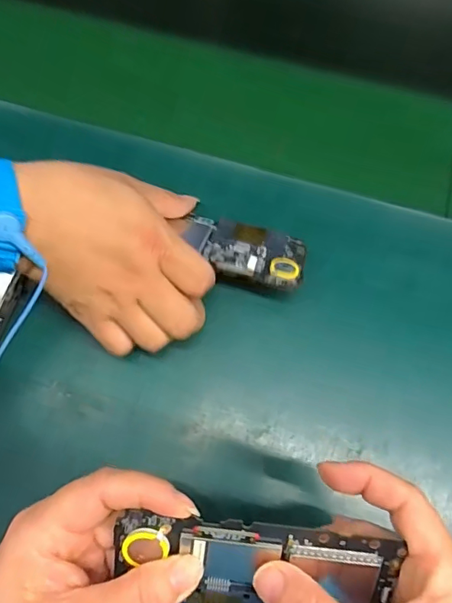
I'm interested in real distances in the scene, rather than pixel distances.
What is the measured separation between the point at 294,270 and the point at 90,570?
217 mm

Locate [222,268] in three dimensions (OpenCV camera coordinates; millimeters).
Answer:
(-3, -23, 324)

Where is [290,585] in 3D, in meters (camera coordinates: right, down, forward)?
(0.027, 0.117, 0.191)

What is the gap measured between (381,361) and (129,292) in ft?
0.626

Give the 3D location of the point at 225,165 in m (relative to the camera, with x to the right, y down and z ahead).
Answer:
(0.000, -0.116, 0.395)

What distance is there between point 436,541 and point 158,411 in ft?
0.632

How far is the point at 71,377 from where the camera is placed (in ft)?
1.059

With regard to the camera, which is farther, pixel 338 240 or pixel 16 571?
pixel 338 240

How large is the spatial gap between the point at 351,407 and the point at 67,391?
20.1cm

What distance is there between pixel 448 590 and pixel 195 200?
0.962ft

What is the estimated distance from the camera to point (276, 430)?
1.068 ft

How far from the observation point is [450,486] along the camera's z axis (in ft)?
1.036

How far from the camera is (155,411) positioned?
1.074 ft

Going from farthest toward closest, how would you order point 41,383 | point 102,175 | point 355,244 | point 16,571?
point 355,244 → point 41,383 → point 102,175 → point 16,571

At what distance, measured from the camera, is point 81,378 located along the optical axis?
0.323 m

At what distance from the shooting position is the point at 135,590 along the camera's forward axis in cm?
18.8

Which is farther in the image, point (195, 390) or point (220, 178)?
point (220, 178)

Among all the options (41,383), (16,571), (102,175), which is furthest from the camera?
(41,383)

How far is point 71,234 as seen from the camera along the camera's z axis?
27.3 centimetres

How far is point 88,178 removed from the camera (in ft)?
0.919

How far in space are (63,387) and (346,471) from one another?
7.92 inches

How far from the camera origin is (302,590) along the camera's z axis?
7.46 inches

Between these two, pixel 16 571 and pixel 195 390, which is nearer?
pixel 16 571
